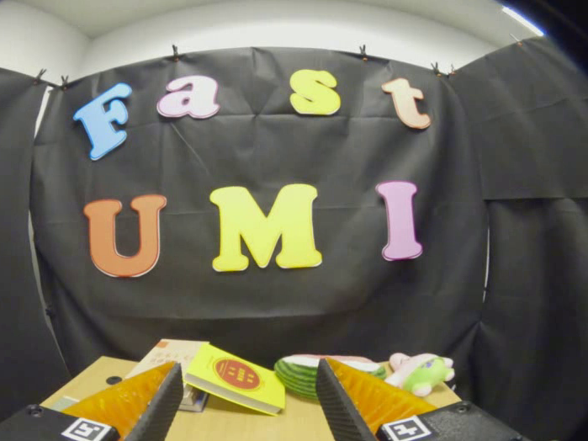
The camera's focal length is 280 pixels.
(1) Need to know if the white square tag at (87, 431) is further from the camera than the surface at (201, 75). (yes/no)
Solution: no
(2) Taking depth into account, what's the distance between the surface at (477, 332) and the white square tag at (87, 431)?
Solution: roughly 1.324 m
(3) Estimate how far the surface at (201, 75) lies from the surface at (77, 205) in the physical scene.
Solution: roughly 0.782 m
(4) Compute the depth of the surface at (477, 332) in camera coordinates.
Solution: roughly 0.915 m
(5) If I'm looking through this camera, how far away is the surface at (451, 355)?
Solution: roughly 0.915 m
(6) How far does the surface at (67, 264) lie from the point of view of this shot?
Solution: roughly 0.789 m
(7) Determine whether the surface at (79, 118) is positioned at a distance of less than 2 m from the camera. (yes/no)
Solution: yes
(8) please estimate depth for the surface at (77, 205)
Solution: roughly 0.843 m
